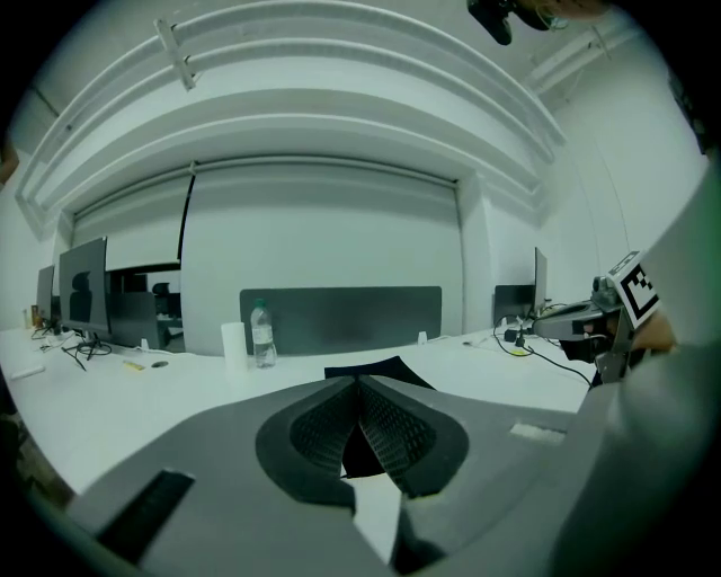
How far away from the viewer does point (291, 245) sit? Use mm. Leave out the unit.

816

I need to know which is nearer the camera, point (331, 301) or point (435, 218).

point (331, 301)

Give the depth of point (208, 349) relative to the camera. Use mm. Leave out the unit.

706

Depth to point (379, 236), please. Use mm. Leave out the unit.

926

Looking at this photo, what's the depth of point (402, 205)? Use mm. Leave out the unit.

965

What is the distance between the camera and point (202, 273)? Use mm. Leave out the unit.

704

